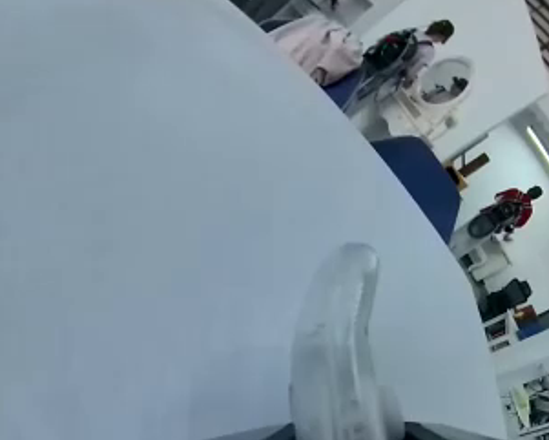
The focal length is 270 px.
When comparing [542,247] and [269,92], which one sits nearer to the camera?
[269,92]

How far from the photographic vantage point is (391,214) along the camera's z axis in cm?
41.6

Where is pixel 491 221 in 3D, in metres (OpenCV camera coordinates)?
(2.783, -0.126, 2.941)

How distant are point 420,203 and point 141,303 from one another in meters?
0.824

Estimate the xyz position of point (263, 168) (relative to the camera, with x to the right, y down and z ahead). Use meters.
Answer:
(-0.011, -0.049, 0.277)

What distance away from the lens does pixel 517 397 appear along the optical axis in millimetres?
1249

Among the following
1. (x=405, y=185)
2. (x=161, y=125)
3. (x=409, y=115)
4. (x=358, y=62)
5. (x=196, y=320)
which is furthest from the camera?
(x=409, y=115)

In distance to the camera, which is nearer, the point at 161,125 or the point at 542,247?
the point at 161,125

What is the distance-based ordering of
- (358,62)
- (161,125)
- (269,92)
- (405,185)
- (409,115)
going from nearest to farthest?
(161,125) → (269,92) → (405,185) → (358,62) → (409,115)

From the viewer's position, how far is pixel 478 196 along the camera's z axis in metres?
4.203

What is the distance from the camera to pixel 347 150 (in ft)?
1.484

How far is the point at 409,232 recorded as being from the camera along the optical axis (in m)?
0.427

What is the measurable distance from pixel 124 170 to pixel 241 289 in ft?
0.356

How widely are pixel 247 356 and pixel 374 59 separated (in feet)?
8.433

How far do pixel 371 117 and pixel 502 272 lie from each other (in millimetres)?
3560

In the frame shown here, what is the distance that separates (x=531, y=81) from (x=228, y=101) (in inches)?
122.15

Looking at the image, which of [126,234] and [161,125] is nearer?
[126,234]

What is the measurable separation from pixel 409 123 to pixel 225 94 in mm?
2547

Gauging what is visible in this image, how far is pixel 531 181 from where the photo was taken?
3.540 meters

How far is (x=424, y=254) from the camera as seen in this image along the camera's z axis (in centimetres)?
42.0

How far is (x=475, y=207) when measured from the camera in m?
4.243

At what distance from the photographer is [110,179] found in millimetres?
173

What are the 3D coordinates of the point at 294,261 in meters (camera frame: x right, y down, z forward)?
(0.016, 0.033, 0.223)
